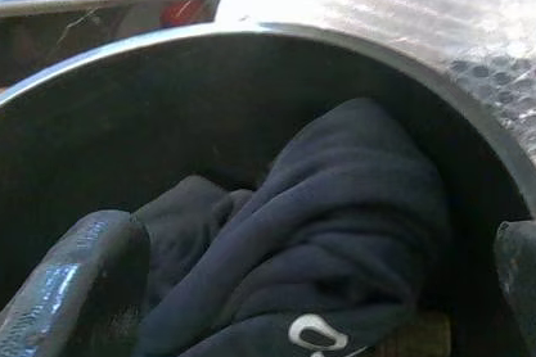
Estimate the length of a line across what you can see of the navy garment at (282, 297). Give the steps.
Actual span ≈ 9.3 cm
Opposite edges: (215, 237), (348, 356)
Span in pixels = sqrt((348 - 215)^2 + (356 - 237)^2) = 178 px
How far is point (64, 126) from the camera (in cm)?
27.8
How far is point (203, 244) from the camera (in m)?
0.32
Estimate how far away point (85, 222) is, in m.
0.09
